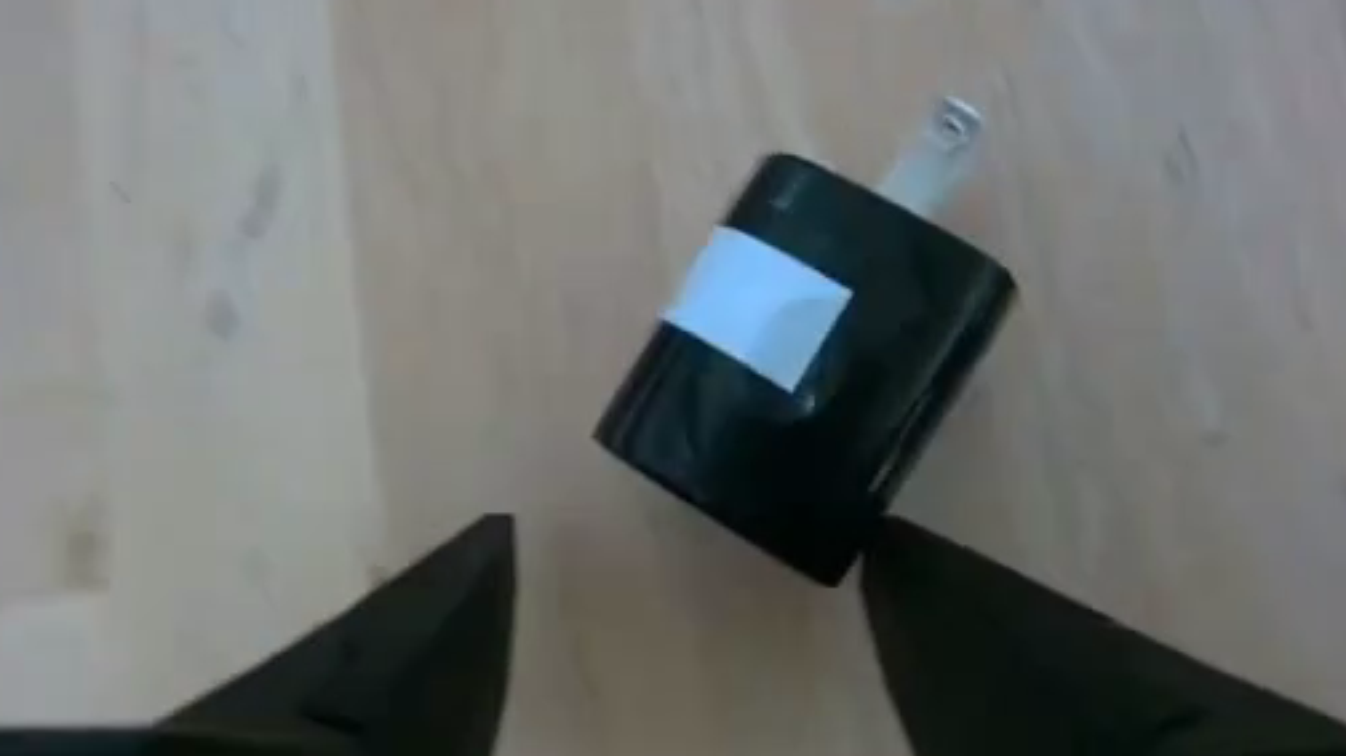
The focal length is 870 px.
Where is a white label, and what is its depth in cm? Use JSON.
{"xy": [757, 303], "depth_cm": 8.8}
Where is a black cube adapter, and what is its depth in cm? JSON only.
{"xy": [829, 321], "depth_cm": 8.6}
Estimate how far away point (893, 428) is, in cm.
8.6
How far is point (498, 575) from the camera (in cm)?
9.2
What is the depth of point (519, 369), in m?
0.124
